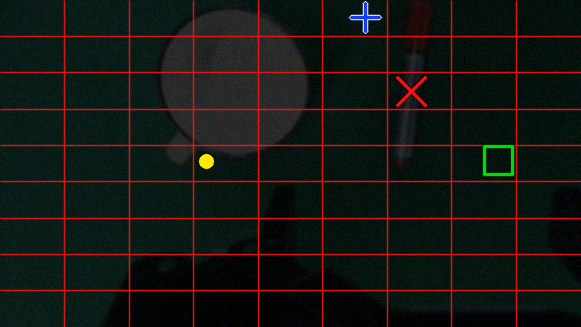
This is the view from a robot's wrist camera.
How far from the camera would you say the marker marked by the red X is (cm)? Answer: ~36.0 centimetres
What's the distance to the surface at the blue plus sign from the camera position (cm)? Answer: ~36.0 centimetres
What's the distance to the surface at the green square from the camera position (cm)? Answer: ~38.6 centimetres
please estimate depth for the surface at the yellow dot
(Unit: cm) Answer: ~40.9 centimetres
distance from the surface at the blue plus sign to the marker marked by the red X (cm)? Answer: ~6.7 centimetres
